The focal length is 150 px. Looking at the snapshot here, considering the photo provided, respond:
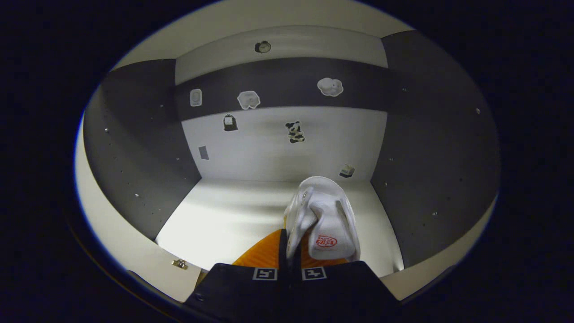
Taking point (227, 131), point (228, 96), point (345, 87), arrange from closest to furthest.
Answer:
point (345, 87) < point (228, 96) < point (227, 131)

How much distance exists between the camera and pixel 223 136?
0.299 m

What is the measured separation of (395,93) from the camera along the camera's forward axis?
184 millimetres

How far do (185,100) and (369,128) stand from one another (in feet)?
1.394

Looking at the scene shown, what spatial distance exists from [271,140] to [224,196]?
0.619 ft

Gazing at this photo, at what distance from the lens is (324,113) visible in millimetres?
252

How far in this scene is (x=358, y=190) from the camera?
311mm

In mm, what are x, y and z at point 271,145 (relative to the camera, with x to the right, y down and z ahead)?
(-35, -48, 303)

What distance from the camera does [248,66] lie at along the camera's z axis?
0.664 feet

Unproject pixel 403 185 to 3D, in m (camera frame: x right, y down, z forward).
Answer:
(0.207, 0.040, 0.190)

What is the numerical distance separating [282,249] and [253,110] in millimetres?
265

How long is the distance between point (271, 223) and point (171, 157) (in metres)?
0.285

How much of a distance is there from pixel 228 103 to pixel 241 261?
0.970 ft

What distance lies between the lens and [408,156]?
17.8cm

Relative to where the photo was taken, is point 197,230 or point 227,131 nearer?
point 197,230

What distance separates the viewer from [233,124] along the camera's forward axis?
28.1cm

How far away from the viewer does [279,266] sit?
0.072 metres

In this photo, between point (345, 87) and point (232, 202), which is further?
point (232, 202)

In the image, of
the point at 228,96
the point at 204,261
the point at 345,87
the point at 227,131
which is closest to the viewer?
the point at 204,261

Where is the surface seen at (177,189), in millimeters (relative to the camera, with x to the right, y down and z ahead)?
(-275, 69, 278)

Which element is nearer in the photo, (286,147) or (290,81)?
(290,81)

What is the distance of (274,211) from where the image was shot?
27.3cm

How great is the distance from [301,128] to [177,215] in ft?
1.201
